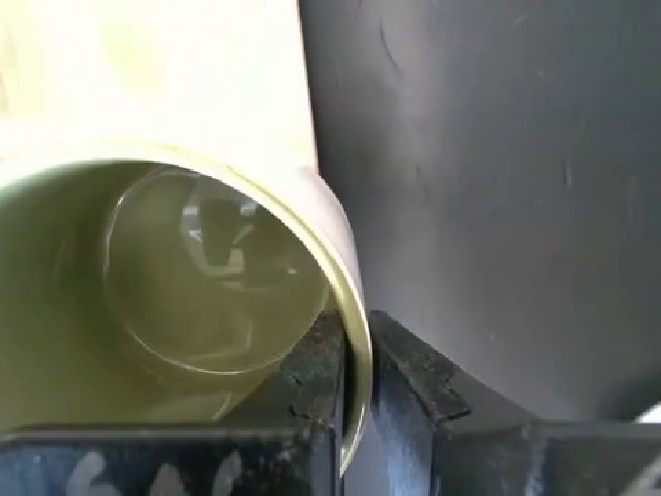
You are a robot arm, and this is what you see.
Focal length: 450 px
How far into the scene is the surface at (260, 295), counting from the camera?
A. 281 millimeters B. 527 millimeters C. 150 millimeters D. 988 millimeters

C. 150 millimeters

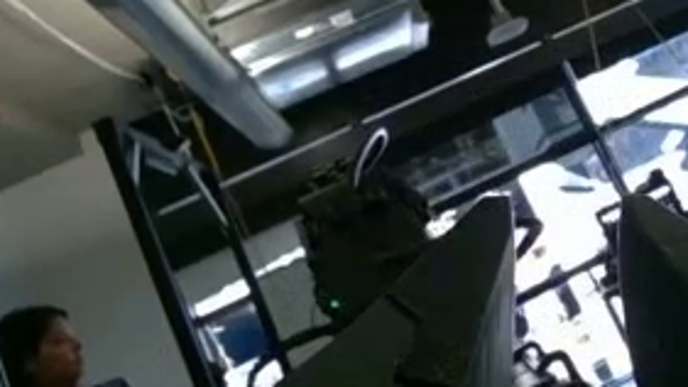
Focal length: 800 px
How far into the scene is the surface at (341, 116), counting from the camera?
A. 2860 millimeters B. 4337 millimeters C. 6575 millimeters

B. 4337 millimeters

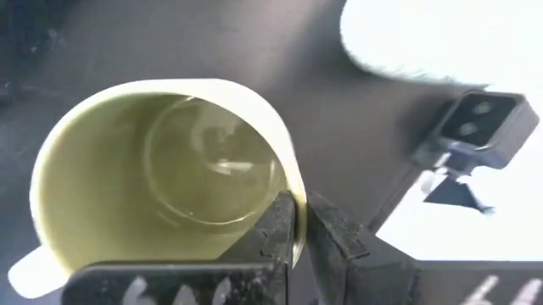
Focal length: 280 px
How far into the scene is the surface at (36, 29), counting from the camera?
A. 70 millimeters B. 151 millimeters

B. 151 millimeters

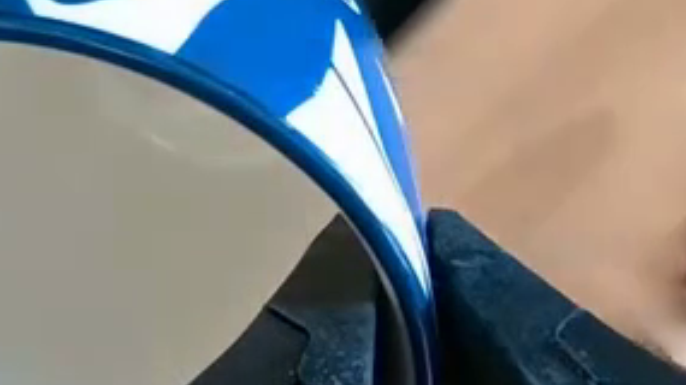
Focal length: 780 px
How far into the scene is the surface at (571, 328), counting from the camera?
A. 152 millimeters B. 17 millimeters C. 35 millimeters D. 73 millimeters

D. 73 millimeters

